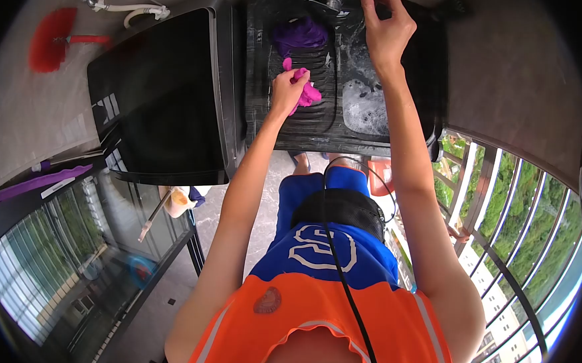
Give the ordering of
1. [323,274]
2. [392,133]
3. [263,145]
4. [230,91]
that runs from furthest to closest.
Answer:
[230,91] → [263,145] → [392,133] → [323,274]

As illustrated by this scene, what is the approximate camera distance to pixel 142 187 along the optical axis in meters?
1.689

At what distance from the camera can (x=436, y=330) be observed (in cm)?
13.3

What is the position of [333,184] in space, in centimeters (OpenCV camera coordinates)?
(14.7, 1.0, 69.4)

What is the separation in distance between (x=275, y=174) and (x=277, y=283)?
4.175 ft

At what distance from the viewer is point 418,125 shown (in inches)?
11.04

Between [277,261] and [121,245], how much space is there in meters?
2.825

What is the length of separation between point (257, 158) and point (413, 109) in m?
0.295

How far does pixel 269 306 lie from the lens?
0.687 feet

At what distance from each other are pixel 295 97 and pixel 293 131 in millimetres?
214

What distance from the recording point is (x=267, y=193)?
1577 millimetres

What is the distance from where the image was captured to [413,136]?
28.3 cm

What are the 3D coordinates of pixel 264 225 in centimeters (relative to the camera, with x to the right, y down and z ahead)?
(-21.8, 36.7, 167.1)

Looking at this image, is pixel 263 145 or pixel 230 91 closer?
pixel 263 145

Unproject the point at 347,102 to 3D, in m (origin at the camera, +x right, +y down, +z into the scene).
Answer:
(0.201, -0.279, 0.663)

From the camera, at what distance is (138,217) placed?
187.7 cm

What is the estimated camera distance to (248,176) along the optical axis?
380 mm

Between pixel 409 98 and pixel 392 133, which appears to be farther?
pixel 392 133

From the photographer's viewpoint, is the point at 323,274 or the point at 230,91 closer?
the point at 323,274

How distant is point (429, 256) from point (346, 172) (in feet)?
1.777

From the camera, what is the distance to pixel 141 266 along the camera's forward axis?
197.4 centimetres

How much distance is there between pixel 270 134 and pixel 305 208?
0.734 feet

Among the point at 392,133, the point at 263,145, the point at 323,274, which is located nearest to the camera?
the point at 323,274
